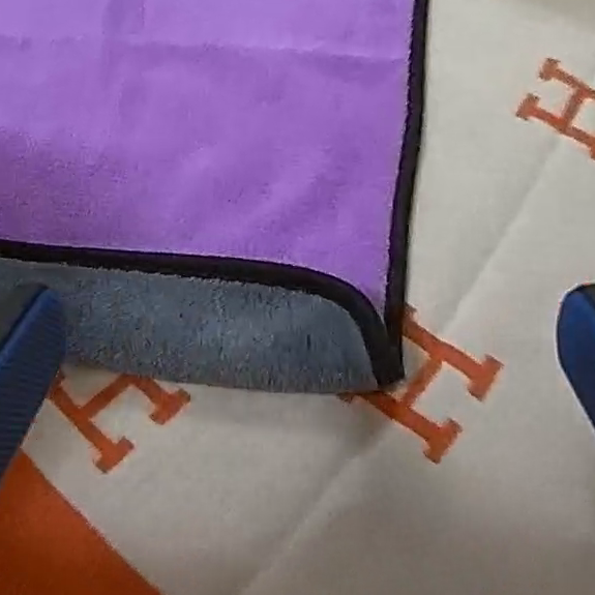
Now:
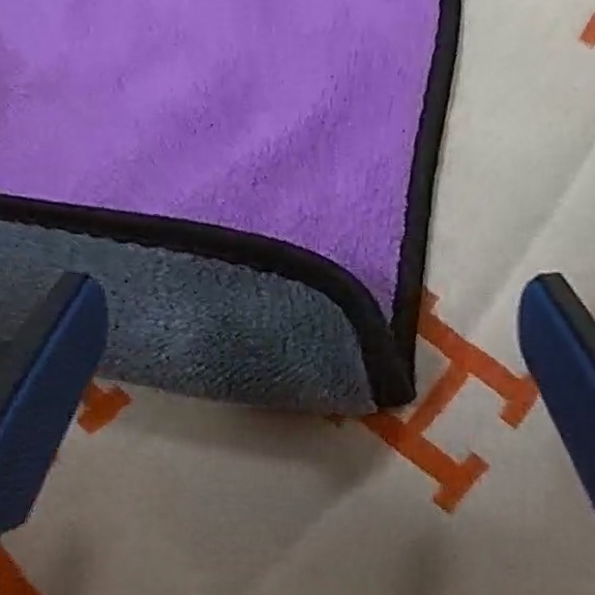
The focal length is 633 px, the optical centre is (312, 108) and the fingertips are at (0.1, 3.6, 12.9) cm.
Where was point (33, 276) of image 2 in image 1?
[117, 306]
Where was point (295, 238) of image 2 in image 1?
[314, 266]
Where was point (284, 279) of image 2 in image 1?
[308, 295]
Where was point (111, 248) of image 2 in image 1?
[178, 281]
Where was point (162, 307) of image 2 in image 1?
[220, 321]
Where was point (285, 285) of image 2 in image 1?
[308, 299]
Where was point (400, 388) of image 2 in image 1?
[395, 372]
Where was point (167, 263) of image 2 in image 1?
[222, 289]
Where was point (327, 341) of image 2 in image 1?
[340, 340]
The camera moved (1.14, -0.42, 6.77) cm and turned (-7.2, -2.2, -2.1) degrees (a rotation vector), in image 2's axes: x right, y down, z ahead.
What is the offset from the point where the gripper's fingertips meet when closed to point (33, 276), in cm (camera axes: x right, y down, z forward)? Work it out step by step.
Match in image 1: (117, 306)
Lens distortion: too large to triangulate
Depth by eye ~ 15.8 cm
Right of the camera ~ -7.7 cm
Down from the camera ~ 4.6 cm
From the fingertips = (right, down, depth) - fingertips = (-7.7, 4.6, 15.8) - (0.1, 3.6, 12.9) = (-7.8, 1.0, 2.9) cm
Is that point where the fingertips would close? no
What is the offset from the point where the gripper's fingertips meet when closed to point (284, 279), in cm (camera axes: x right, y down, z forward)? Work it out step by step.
Match in image 1: (308, 295)
Lens distortion: small
With the camera's turn undone = (308, 295) rotated by (7.2, 2.2, 2.1) degrees = (327, 211)
Parallax in y = 211 - 279 = -68 px
Pixels from centre = 211 - 108 = 103 px
Depth = (focal length * move down - pixels from centre * move ahead) / parallax = (633 * (-0.42) - 103 * 6.77) / (-68) = (-265.86 - 697.31) / (-68) = -963.17 / (-68) = 14.2 cm
Right of the camera ~ -0.6 cm
Down from the camera ~ 4.0 cm
From the fingertips = (right, down, depth) - fingertips = (-0.6, 4.0, 14.2) - (0.1, 3.6, 12.9) = (-0.7, 0.4, 1.3) cm
Is that point where the fingertips would close? maybe
